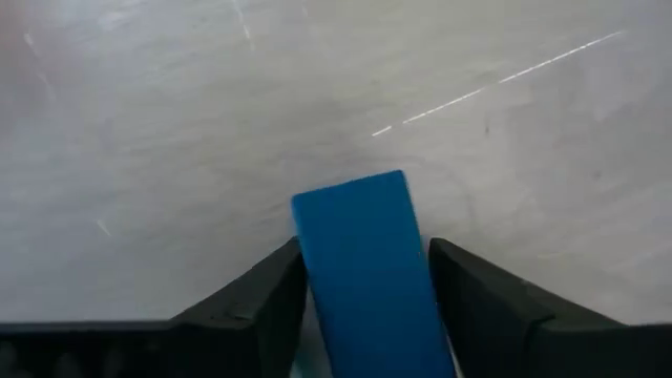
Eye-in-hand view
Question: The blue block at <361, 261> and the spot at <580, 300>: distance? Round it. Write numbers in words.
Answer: eight centimetres

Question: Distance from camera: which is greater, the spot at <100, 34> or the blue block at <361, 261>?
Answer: the spot at <100, 34>

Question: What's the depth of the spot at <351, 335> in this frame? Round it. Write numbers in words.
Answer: eight centimetres

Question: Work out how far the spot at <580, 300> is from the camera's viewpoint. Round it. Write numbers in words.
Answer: eleven centimetres

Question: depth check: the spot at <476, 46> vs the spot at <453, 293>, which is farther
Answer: the spot at <476, 46>

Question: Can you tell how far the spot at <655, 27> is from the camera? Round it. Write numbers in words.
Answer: twelve centimetres

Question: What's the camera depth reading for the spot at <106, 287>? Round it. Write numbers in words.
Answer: eleven centimetres

